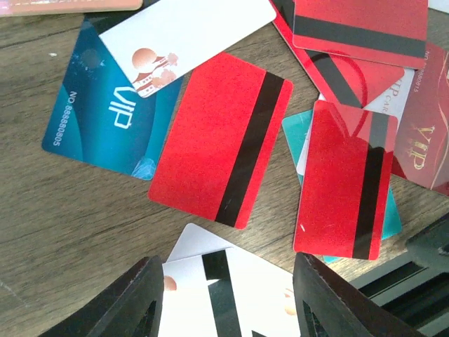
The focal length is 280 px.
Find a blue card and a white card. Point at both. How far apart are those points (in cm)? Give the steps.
Blue card: pixel (108, 128), depth ≈ 13.4 cm
White card: pixel (164, 41), depth ≈ 13.8 cm
Offset in the image plane ≈ 5.2 cm
Depth offset = 13.8 - 13.4 = 0.4 cm
Straight-line distance = sqrt(offset in the image plane^2 + depth offset^2) = sqrt(5.2^2 + 0.4^2) = 5.2 cm
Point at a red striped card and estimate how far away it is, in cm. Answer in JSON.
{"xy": [377, 31], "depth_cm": 16.1}
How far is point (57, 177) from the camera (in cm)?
13.0
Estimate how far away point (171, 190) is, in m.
0.139
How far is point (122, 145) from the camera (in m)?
0.135
